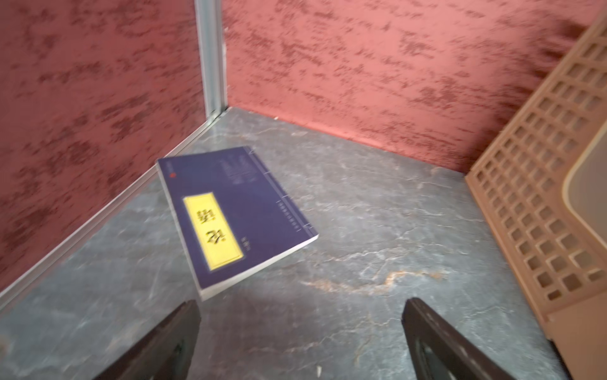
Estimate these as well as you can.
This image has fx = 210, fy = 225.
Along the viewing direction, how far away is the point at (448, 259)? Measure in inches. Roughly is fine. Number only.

11

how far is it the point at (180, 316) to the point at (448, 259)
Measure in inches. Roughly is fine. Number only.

12

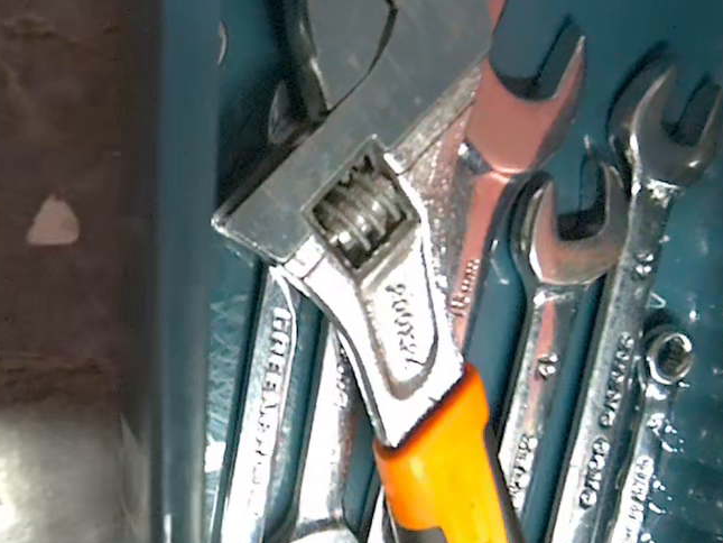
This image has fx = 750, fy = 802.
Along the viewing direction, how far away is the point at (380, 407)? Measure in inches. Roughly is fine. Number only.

6

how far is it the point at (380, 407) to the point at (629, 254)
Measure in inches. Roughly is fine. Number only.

3

